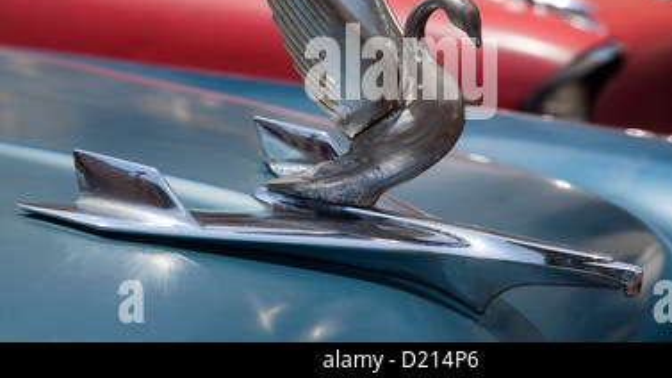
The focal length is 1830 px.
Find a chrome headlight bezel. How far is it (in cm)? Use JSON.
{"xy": [578, 84], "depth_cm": 185.9}
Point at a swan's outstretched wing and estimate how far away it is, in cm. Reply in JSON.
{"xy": [316, 25], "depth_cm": 101.2}
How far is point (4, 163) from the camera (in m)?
1.056
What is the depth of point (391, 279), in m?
1.009
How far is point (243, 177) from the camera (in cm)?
109.5
